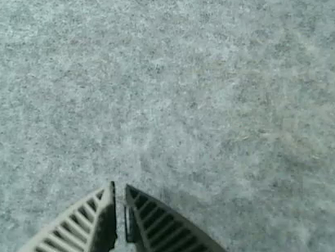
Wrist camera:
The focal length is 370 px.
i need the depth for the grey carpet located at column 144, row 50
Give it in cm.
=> Approximately 18.7 centimeters
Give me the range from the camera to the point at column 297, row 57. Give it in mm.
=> Approximately 185 millimeters
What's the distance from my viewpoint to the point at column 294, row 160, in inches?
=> Approximately 6.5 inches
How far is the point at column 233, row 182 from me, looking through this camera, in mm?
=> Approximately 161 millimeters
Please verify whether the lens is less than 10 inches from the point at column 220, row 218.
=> Yes
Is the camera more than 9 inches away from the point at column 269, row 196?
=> No
